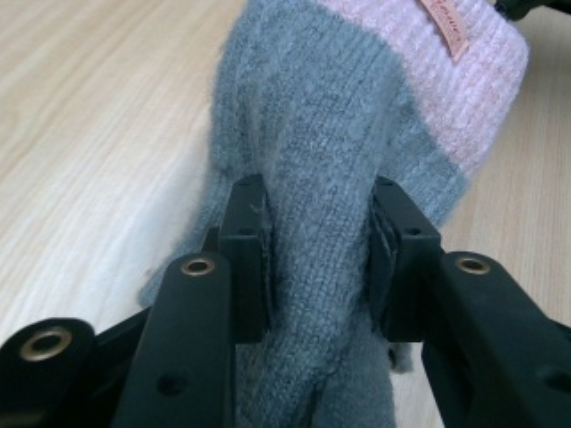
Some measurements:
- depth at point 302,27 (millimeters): 109
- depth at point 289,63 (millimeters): 104
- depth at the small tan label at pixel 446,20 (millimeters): 119
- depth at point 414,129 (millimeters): 117
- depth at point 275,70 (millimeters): 106
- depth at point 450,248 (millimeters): 218
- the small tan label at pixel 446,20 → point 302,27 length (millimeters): 47
